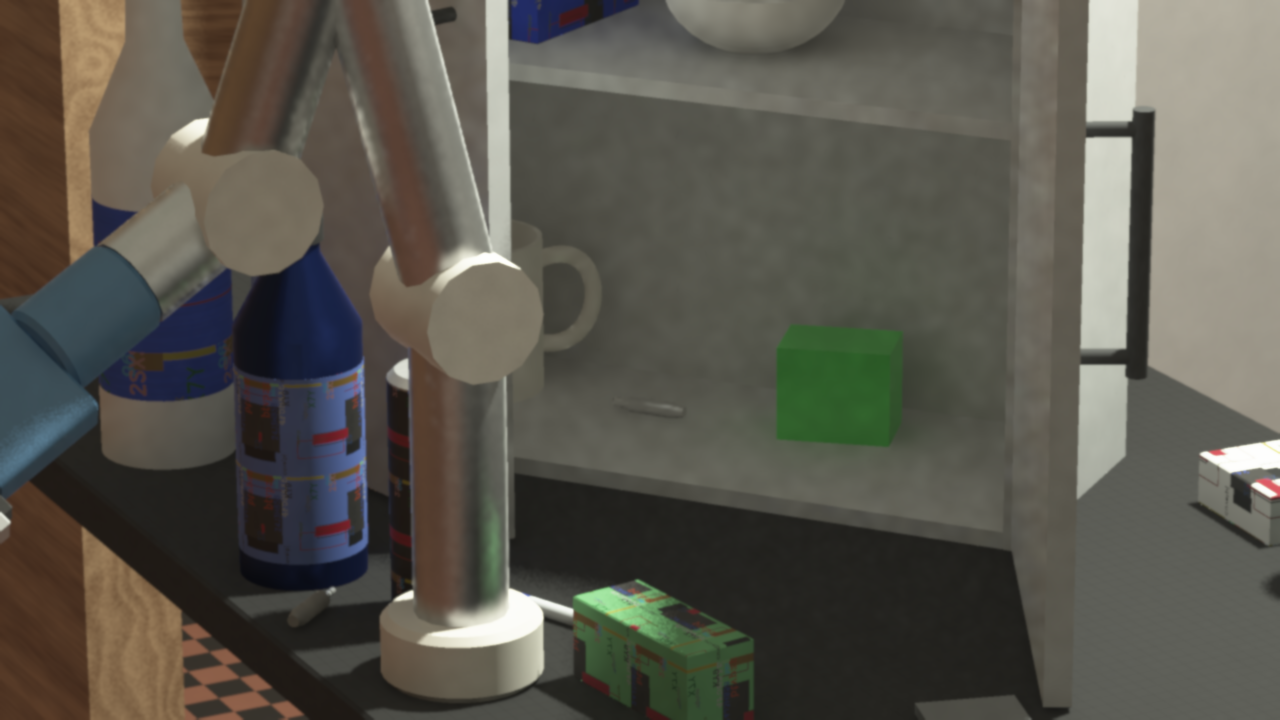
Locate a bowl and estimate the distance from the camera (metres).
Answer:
(755,22), 2.664 metres

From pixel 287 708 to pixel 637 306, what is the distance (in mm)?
1430

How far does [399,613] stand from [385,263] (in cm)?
17.8

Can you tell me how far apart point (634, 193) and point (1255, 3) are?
1.925 m

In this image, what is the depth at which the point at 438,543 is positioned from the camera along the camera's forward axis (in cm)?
243.1

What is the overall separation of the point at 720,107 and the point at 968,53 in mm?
185

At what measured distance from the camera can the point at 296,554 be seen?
8.462 feet

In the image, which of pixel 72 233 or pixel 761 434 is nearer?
pixel 761 434

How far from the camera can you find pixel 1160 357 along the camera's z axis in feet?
15.575

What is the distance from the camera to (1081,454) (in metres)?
2.708

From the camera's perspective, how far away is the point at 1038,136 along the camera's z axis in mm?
2438

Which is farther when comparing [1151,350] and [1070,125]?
[1151,350]

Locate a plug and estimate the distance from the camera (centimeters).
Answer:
[310, 607], 254.2 centimeters

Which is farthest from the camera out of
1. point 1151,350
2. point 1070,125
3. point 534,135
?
point 1151,350

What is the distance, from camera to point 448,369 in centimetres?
238.4

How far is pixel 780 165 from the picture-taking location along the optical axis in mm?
2816

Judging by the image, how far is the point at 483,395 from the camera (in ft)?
7.902

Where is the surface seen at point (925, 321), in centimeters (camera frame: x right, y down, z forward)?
(16.2, -2.2, 280.6)

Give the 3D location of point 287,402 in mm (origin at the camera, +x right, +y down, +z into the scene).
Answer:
(-182, 22, 2553)
